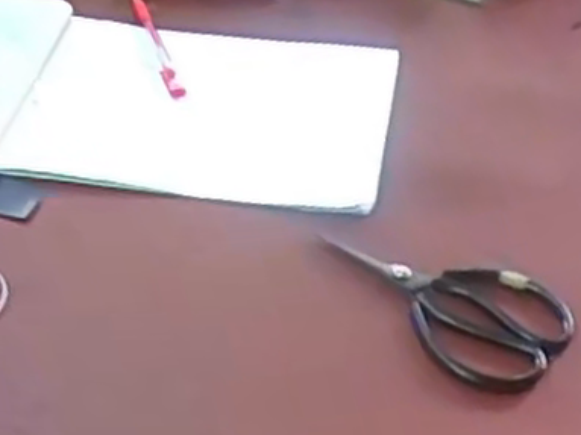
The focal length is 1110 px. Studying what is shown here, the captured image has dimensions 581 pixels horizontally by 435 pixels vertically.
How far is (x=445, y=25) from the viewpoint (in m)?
1.054

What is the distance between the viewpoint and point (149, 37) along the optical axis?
3.345 feet

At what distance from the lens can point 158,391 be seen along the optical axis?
0.713 m

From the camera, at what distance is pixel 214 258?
800mm

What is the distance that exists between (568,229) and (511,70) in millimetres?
222

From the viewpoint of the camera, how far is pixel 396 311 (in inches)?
29.82

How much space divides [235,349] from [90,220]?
0.175m

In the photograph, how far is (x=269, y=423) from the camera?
0.690 metres

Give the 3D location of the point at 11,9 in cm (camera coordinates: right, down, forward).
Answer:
(-25.4, -18.9, 104.4)

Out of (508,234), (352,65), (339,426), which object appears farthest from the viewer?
(352,65)

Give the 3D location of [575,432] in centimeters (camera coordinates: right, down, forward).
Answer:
(17.7, 13.4, 67.7)

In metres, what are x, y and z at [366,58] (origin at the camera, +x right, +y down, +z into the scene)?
(0.069, -0.144, 1.015)

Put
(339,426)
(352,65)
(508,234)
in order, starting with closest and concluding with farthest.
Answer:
(339,426), (508,234), (352,65)

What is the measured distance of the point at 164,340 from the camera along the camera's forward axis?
743 millimetres

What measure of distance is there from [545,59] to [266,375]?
1.479 ft

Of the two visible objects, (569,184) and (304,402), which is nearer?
(304,402)

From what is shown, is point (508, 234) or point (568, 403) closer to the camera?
point (568, 403)

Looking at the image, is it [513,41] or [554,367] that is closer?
[554,367]

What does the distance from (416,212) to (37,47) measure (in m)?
0.404

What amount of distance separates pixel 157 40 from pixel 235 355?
405 millimetres

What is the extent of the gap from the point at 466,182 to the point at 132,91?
306 mm

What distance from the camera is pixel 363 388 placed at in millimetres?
706

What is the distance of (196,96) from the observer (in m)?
0.993
